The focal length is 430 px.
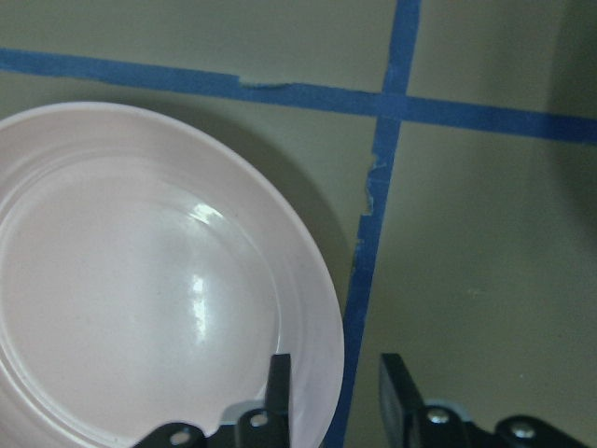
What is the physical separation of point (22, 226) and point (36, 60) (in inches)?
3.02

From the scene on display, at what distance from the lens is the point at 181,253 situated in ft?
0.658

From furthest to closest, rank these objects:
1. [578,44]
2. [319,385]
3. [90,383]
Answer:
1. [90,383]
2. [319,385]
3. [578,44]

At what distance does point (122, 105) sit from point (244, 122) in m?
0.054

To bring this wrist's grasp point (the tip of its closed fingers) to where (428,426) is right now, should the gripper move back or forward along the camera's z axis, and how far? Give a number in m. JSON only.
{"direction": "back", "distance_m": 0.052}

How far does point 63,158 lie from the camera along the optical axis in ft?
0.624

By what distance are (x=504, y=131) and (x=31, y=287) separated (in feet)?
0.752

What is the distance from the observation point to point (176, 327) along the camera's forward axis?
21.0 cm

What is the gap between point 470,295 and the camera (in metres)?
0.192

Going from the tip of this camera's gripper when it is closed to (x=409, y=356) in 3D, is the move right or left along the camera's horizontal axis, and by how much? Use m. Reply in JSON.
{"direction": "right", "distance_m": 0.038}

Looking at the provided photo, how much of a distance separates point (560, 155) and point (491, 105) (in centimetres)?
3.5

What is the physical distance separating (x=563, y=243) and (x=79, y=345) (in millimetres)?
232

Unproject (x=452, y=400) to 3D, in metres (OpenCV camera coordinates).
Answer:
(0.072, 0.083, 0.205)

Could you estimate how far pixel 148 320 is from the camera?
21.1 cm

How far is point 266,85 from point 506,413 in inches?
7.33

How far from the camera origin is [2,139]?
17.8 centimetres

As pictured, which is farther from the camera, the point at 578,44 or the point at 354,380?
the point at 354,380

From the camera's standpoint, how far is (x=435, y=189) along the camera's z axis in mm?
183

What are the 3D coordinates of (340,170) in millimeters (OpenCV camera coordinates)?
(17, -24, 185)

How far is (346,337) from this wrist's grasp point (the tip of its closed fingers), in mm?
44

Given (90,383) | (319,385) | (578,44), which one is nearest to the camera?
(578,44)

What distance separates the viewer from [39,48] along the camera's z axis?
186 mm

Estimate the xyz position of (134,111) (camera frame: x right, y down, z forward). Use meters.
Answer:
(-0.067, -0.046, 0.173)

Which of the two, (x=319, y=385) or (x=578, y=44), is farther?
(x=319, y=385)

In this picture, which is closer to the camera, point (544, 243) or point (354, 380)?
point (544, 243)

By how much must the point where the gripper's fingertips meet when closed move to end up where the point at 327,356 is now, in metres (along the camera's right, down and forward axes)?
(-0.001, 0.000, 0.031)

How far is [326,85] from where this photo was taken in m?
0.177
